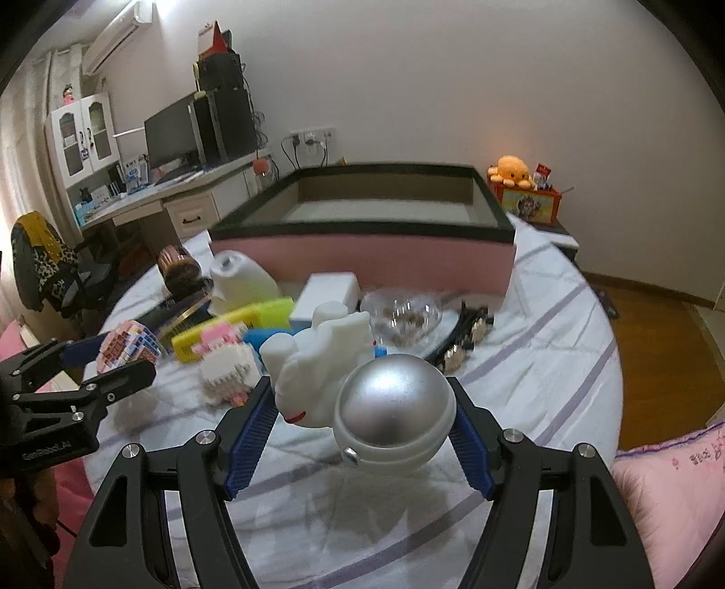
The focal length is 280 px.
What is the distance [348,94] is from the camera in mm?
997

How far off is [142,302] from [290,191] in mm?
265

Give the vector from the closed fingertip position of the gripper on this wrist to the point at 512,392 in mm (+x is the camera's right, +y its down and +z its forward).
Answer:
(88, 11, 9)

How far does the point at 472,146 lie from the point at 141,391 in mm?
1382

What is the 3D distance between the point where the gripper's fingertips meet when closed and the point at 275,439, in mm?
56

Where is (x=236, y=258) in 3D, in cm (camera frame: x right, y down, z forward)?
(-9.2, -4.0, 19.9)

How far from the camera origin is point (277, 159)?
127.3 centimetres

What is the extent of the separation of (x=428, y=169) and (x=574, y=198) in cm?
125.7

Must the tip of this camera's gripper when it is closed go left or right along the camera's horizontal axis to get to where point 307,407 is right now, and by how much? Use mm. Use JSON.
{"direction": "left", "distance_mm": 18}

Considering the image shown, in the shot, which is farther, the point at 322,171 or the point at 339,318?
the point at 322,171

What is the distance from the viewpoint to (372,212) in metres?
0.353

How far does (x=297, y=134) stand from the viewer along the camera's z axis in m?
1.167

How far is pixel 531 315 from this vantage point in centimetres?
18.4

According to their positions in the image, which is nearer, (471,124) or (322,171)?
(322,171)

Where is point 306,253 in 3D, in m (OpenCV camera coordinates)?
(-0.042, -0.048, 0.229)

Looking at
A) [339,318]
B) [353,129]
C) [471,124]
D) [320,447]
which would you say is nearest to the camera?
[339,318]

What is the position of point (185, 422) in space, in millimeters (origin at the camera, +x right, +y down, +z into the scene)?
(-109, 71, 143)

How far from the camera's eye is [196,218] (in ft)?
3.233

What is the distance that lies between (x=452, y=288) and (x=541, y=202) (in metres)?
1.088

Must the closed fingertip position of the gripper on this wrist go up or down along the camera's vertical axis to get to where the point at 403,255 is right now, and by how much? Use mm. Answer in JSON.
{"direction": "up", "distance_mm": 78}

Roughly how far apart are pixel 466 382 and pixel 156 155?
6.253 ft

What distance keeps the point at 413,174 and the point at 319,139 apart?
1.058m

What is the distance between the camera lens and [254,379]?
0.511 ft

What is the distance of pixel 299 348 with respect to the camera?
9.5 cm

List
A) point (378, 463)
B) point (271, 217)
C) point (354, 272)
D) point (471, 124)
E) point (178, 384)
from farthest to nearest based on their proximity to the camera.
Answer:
point (471, 124)
point (271, 217)
point (354, 272)
point (178, 384)
point (378, 463)

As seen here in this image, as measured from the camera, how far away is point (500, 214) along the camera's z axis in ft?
0.681

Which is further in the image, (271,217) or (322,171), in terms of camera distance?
(322,171)
